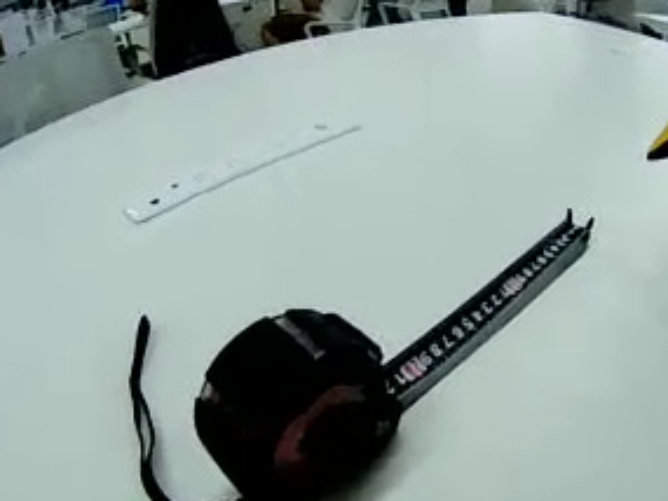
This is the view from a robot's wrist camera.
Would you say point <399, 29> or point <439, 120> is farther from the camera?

point <399, 29>

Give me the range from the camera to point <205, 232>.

16.9in

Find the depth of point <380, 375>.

8.3in

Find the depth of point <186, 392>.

11.0in

